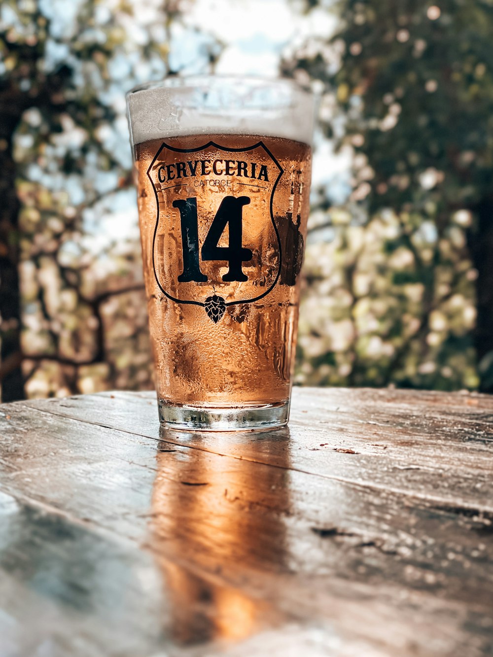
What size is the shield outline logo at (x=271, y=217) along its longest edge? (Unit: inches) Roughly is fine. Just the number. 3
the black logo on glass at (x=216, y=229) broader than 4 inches Nope
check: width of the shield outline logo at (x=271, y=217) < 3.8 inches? Yep
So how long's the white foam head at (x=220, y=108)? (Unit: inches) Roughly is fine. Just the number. 3
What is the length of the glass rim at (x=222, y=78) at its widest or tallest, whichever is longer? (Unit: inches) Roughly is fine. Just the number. 3
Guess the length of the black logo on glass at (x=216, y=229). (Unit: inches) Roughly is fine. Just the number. 3
